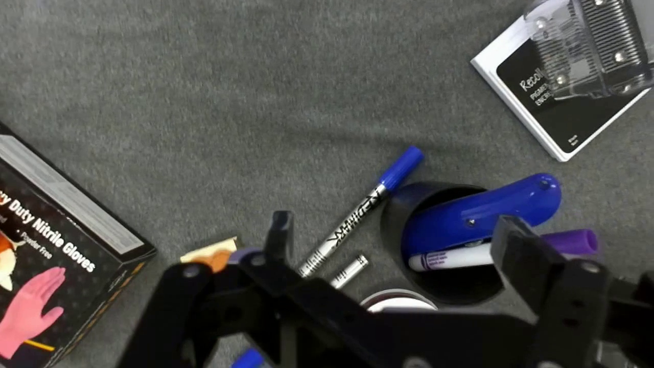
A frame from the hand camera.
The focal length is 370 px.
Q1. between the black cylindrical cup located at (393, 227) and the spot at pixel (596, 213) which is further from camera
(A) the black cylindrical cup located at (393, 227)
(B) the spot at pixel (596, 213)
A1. B

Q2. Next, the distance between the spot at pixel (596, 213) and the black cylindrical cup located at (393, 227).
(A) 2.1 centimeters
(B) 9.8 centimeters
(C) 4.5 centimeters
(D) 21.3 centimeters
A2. D

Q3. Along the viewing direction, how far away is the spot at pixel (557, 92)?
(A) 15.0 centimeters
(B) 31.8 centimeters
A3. B

